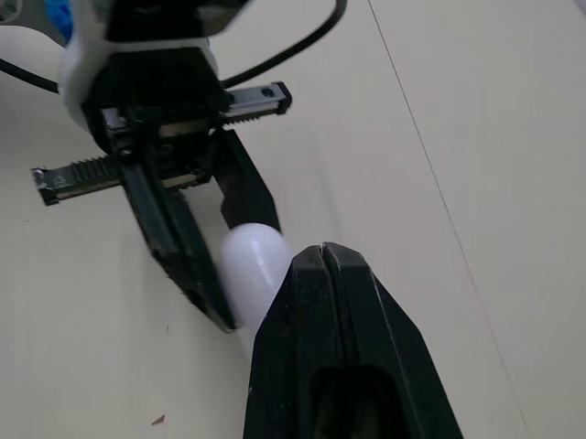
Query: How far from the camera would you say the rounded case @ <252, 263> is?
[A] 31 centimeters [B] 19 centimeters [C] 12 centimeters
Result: [C]
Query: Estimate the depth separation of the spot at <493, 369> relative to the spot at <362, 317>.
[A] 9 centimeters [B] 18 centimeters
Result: [B]
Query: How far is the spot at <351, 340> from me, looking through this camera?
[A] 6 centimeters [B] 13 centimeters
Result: [A]
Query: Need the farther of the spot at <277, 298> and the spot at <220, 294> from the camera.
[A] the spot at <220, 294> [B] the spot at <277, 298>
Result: [A]
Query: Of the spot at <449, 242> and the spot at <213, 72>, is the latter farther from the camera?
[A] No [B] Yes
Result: [A]
